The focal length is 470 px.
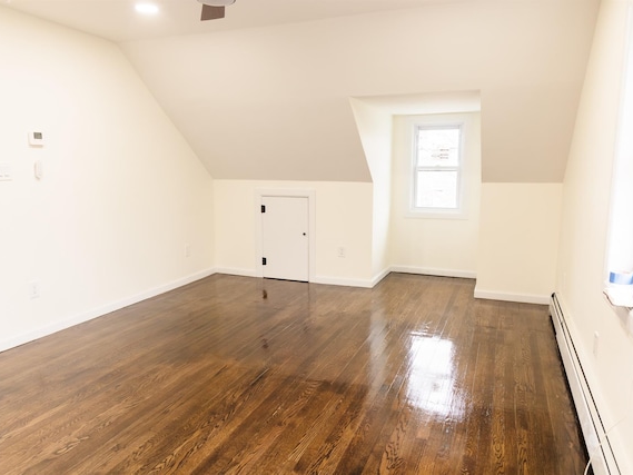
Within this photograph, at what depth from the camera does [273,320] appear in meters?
4.11

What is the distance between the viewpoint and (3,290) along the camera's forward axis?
3413 millimetres

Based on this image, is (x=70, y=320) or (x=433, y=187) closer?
(x=70, y=320)

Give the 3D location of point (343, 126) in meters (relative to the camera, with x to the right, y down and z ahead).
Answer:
(0.26, -1.08, 4.53)

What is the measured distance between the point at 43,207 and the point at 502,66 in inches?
147

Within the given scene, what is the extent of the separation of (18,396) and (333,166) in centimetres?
347

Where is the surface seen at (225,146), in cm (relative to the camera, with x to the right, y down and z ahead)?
(-102, -102, 523)

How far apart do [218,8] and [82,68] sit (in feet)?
6.39

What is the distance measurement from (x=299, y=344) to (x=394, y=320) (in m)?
0.98

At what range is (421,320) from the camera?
4108 mm

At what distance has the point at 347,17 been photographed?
3.38 m

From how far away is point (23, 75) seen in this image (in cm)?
349

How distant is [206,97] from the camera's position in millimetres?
4638

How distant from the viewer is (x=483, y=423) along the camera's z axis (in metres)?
2.48

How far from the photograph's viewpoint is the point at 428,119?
5693 mm

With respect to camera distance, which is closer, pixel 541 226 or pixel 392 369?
pixel 392 369

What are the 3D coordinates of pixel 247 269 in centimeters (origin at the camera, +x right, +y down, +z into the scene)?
(-86, 40, 584)

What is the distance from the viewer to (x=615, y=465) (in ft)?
5.85

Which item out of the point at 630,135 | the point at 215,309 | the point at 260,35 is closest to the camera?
the point at 630,135

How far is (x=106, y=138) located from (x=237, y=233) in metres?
2.02

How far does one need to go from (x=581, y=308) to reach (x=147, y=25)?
3.75 m

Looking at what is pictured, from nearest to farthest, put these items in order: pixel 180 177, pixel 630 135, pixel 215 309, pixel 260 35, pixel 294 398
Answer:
1. pixel 630 135
2. pixel 294 398
3. pixel 260 35
4. pixel 215 309
5. pixel 180 177

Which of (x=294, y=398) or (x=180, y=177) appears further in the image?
(x=180, y=177)
